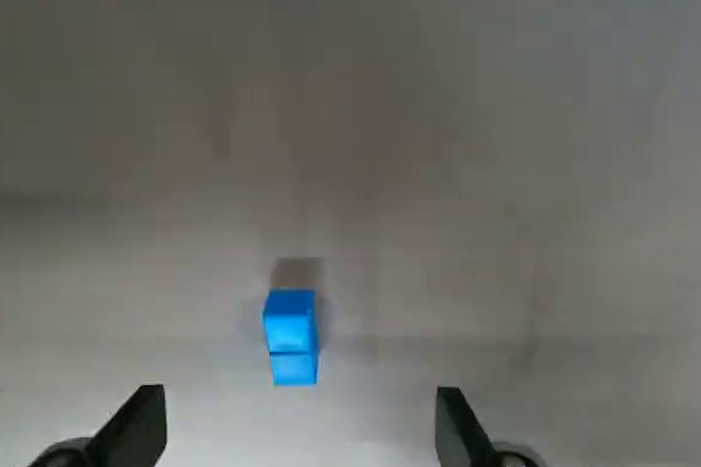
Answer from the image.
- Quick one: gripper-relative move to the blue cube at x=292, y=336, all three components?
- left 0.7 cm / up 0.9 cm / forward 3.4 cm
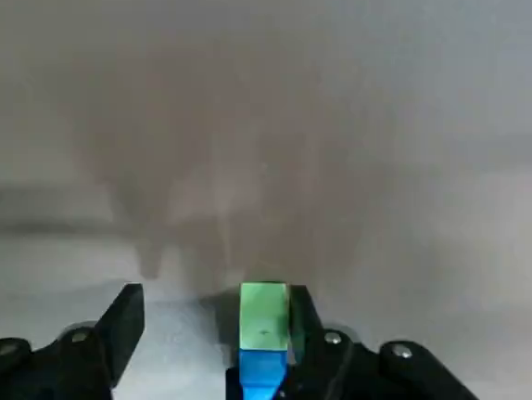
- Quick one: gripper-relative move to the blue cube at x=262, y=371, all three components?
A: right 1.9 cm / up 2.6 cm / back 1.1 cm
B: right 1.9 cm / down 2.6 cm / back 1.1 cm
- B
